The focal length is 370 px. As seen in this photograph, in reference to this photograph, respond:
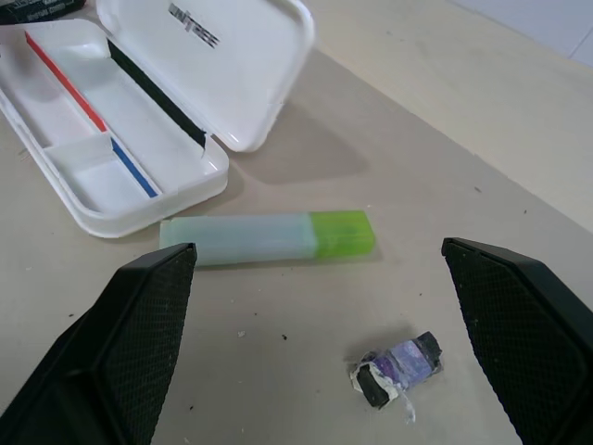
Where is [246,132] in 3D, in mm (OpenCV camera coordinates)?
(-27, -53, 212)

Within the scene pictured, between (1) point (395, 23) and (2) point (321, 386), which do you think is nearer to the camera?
(2) point (321, 386)

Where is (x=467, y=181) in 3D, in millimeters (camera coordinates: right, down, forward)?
(130, -31, 270)

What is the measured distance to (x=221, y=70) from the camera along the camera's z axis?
21.9cm

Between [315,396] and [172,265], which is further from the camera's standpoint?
[315,396]

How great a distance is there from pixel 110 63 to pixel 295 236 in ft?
0.680

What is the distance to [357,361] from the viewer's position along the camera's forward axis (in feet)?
0.538

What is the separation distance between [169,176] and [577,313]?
0.202 metres

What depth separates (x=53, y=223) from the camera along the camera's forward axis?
0.610ft

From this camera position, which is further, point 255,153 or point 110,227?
point 255,153

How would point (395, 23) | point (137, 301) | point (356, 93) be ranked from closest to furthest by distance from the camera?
point (137, 301)
point (356, 93)
point (395, 23)

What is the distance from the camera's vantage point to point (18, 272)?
0.165 metres

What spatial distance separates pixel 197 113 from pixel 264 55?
2.48 inches

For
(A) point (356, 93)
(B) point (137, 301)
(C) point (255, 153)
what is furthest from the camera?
(A) point (356, 93)

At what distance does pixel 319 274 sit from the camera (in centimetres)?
19.2

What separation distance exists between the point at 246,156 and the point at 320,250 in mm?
92

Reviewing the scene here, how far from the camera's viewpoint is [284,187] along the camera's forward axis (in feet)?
0.751

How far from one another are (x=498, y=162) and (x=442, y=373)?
0.659 feet

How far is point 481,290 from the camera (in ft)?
0.275

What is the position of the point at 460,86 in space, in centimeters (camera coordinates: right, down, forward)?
(17.8, -14.3, 38.0)

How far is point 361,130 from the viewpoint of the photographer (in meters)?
0.285

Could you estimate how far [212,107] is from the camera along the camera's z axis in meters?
0.227
